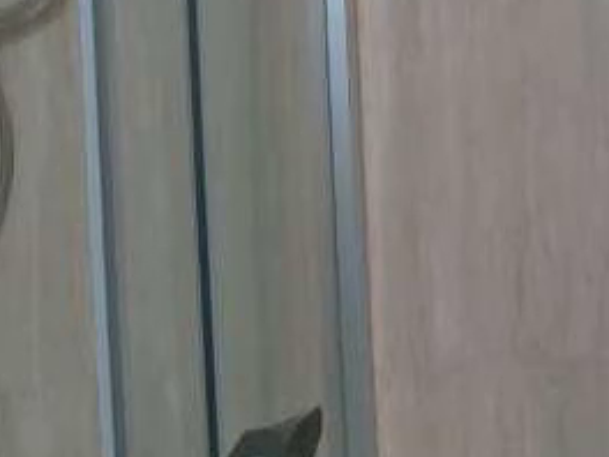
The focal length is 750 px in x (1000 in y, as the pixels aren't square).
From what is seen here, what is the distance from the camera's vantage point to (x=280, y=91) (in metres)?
0.795

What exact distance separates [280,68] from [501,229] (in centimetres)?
28.8

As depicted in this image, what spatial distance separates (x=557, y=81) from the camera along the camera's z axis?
84.6 cm

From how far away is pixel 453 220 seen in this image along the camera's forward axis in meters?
0.877

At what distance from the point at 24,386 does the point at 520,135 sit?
667mm

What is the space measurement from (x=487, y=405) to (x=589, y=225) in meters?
0.197

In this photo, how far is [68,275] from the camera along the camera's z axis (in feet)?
3.431

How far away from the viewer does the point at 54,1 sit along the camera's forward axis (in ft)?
3.442

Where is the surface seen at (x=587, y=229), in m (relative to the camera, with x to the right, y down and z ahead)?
(0.323, 0.002, 0.832)

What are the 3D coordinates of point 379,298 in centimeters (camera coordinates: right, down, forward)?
(8.9, 6.2, 90.0)

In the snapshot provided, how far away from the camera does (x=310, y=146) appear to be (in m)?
0.869

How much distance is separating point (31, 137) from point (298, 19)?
405 mm

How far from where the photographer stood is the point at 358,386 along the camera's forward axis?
2.963 ft

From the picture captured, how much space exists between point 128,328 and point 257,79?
0.272 metres

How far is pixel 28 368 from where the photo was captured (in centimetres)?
105.6

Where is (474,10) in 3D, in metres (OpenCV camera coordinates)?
(0.199, -0.195, 0.877)

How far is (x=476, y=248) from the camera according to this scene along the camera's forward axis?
2.849 ft

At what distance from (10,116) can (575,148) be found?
2.354ft
